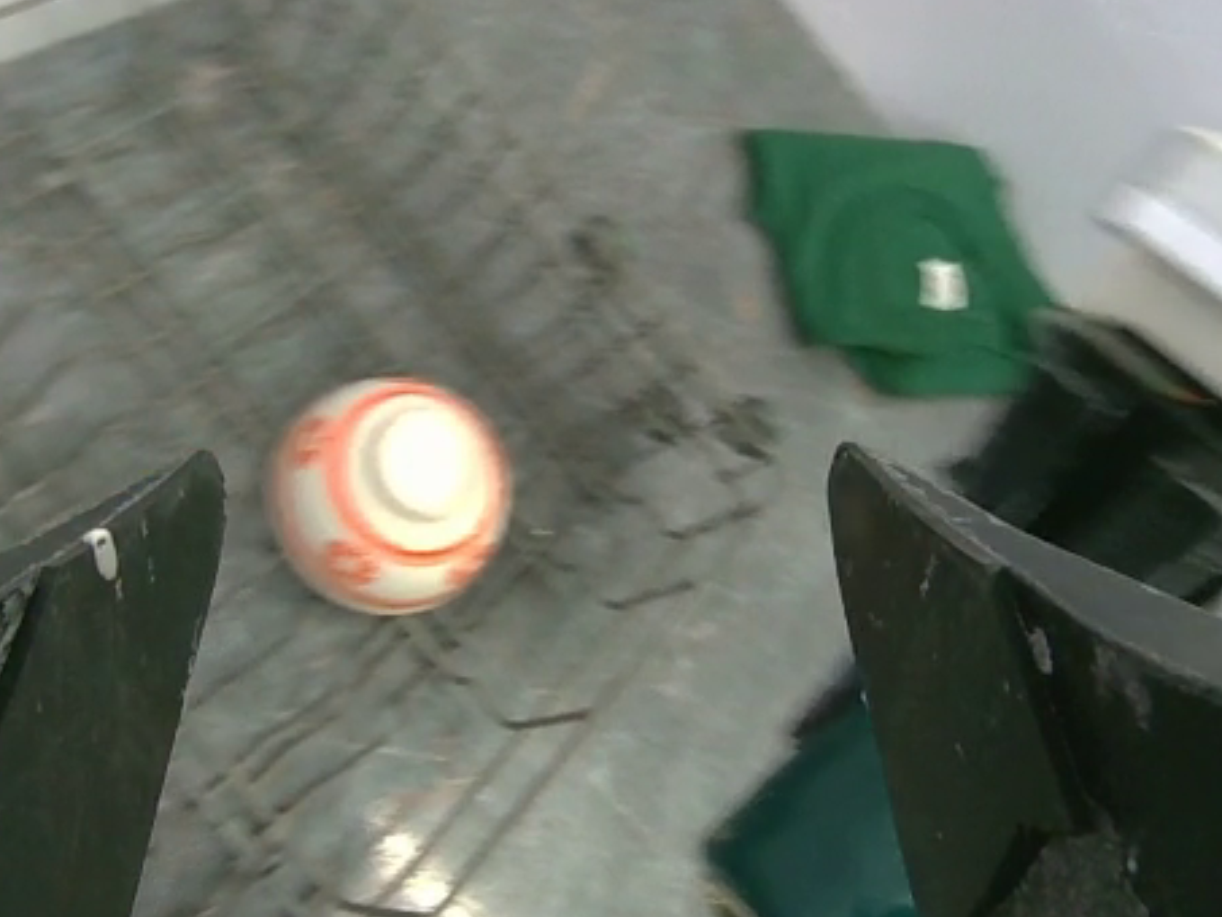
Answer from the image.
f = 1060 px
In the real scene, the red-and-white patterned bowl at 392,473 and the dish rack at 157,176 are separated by twenty centimetres, point to point.
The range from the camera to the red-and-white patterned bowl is forty-five centimetres.
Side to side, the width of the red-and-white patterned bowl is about eleven centimetres.
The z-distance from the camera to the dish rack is fifty-three centimetres.
